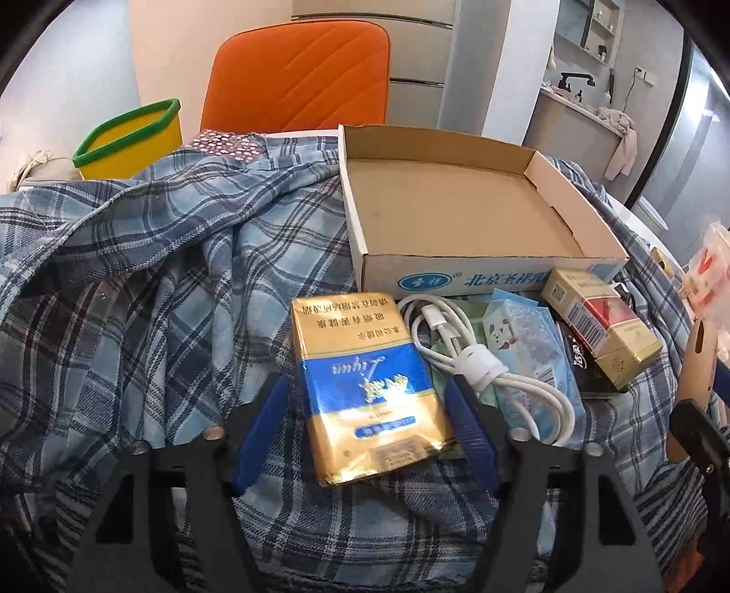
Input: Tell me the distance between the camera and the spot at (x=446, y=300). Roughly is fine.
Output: The camera is 0.16 metres from the spot at (x=446, y=300).
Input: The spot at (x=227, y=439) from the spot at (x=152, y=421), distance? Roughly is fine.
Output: Close to 0.07 metres.
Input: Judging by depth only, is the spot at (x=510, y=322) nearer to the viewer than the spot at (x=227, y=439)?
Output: No.
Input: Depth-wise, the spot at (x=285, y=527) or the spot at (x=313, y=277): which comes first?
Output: It looks like the spot at (x=285, y=527) is nearer.
